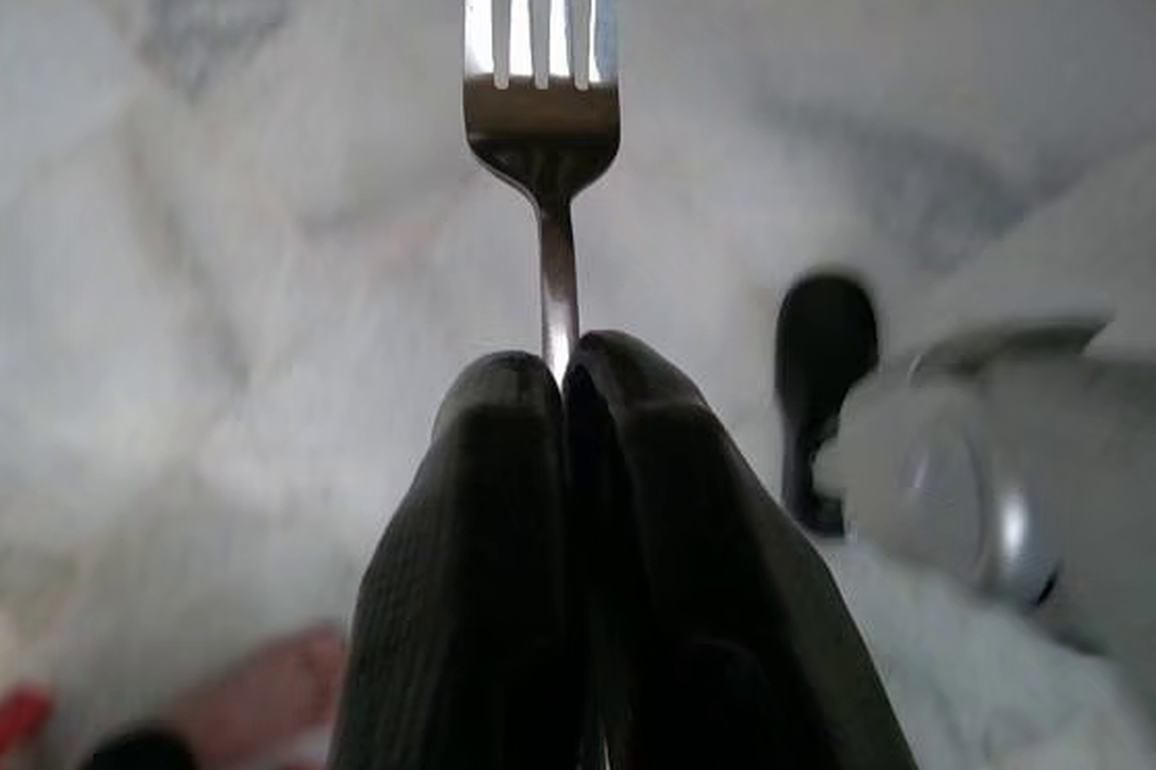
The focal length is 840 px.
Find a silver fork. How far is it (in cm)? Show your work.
Pixel: (544, 133)
Edge pixels: (466, 118), (617, 113)
Apparent size = √((617 - 466)² + (118 - 113)²) = 151 px
True size ≈ 2.2 cm
Depth = focal length × true size / apparent size = 840 × 2.2 / 151 = 12.2 cm
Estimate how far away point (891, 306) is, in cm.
60.6
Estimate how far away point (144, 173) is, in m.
0.72
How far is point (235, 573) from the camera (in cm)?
71.6
